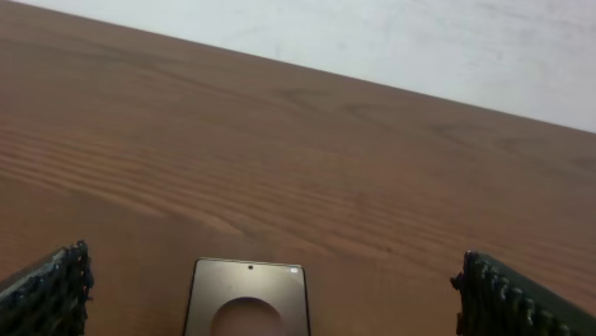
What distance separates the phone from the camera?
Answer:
271 millimetres
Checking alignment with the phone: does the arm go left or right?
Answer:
Left
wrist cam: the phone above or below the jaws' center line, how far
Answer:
152 millimetres down
